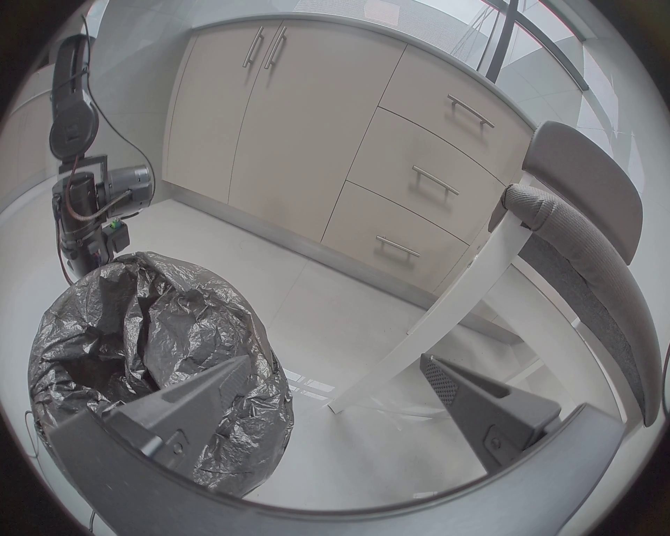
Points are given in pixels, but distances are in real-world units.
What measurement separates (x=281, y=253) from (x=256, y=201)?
208mm

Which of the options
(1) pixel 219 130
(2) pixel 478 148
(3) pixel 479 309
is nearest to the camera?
(2) pixel 478 148

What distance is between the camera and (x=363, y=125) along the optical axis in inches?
15.78

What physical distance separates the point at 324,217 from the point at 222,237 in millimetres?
393

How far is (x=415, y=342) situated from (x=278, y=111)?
2.056 ft

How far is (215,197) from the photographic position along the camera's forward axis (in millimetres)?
576

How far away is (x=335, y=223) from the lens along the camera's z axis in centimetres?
56.0

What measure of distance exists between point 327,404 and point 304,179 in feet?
1.896

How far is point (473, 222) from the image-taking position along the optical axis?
469 mm

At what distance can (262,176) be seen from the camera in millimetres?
516

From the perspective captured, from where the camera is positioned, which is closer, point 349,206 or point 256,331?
point 256,331

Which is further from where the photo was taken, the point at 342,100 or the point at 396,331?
the point at 396,331

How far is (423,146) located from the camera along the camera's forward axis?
0.398m

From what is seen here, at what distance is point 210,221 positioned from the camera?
65.1cm

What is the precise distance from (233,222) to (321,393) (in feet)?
2.287

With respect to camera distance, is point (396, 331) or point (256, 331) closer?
point (256, 331)

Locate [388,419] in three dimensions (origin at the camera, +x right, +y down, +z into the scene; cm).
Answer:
(12.0, 34.1, 32.2)

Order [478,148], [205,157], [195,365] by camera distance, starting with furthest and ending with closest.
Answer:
1. [205,157]
2. [478,148]
3. [195,365]

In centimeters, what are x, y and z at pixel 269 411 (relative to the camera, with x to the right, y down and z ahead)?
(-4.2, 9.2, 9.4)

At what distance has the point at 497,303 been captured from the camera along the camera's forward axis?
0.389 ft

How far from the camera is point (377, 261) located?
0.601m

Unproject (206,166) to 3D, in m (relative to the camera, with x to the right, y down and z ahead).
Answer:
(-0.467, -0.367, 0.515)

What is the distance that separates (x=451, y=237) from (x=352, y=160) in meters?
0.381
